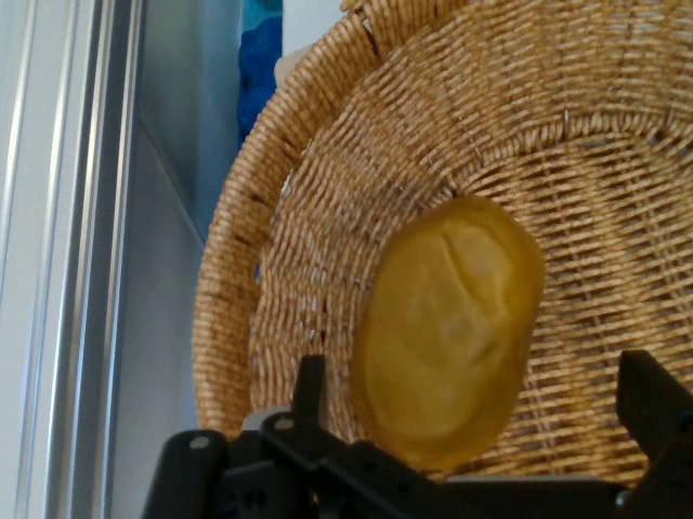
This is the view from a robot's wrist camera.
What's the camera's distance to pixel (x=190, y=89)?
=> Somewhere near 0.599 meters.
Which is nearer to us in this shot, pixel (x=99, y=69) or pixel (x=472, y=122)?
=> It's pixel (x=472, y=122).
Estimate the distance between the camera and pixel (x=386, y=89).
=> It's 0.240 meters away.
Let me know the depth of pixel (x=548, y=350).
=> It's roughly 0.244 meters from the lens.
Based on this photo, what's the distance between pixel (x=190, y=89) and pixel (x=548, y=350)?
=> Close to 0.458 meters.
